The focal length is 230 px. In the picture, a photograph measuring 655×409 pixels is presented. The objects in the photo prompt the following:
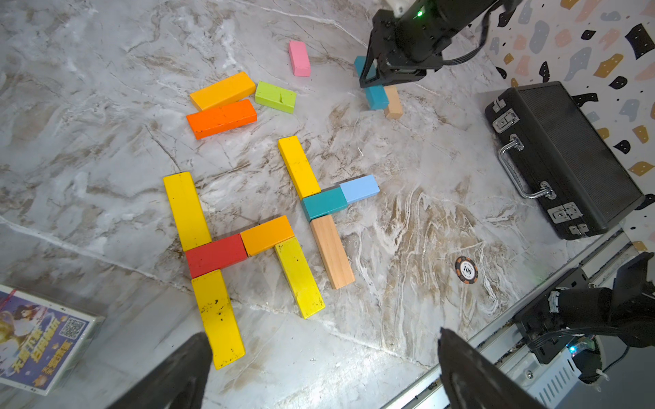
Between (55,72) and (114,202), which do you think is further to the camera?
(55,72)

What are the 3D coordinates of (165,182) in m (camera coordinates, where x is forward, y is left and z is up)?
(0.272, 0.187, 0.034)

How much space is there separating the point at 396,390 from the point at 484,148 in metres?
0.45

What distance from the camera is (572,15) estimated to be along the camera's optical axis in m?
0.50

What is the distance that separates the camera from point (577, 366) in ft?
1.17

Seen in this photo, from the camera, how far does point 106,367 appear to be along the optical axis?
0.716ft

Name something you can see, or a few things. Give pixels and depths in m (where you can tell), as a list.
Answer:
- wood bar (333, 251): 0.300 m
- teal block (324, 203): 0.318 m
- printed card box (38, 336)
- light blue block (360, 188): 0.342 m
- yellow bar (299, 166): 0.327 m

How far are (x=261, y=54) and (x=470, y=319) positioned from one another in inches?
20.38

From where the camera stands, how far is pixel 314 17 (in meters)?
0.46

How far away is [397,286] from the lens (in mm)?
324

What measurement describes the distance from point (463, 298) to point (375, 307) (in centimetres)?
14.7

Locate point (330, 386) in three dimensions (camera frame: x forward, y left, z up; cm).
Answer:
(26.2, -0.8, -18.6)

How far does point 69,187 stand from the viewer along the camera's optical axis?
0.26 m

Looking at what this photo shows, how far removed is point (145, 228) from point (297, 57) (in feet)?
1.11

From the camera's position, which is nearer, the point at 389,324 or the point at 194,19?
the point at 389,324

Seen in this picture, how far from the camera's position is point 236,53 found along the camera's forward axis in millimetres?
381

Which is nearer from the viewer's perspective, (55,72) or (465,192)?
(55,72)

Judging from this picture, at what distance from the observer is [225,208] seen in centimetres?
29.5
